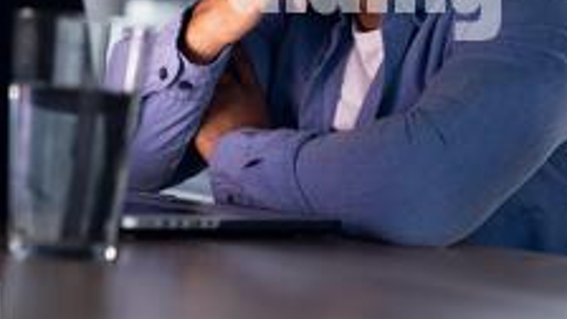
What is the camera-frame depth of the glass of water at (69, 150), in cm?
88.7
